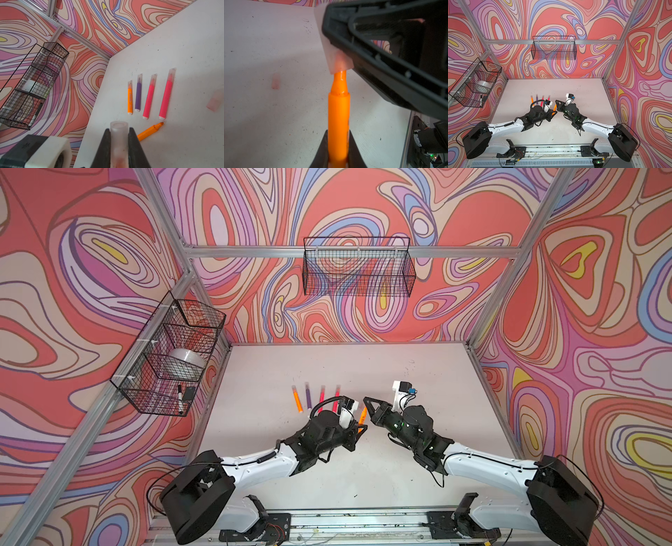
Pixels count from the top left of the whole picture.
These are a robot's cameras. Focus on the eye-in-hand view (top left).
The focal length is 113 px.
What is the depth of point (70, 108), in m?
0.668
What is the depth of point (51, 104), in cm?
61.9
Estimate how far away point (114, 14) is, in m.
0.587
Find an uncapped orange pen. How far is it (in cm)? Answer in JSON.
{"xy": [150, 131], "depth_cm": 29.0}
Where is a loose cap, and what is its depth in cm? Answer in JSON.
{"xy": [215, 100], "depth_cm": 22.0}
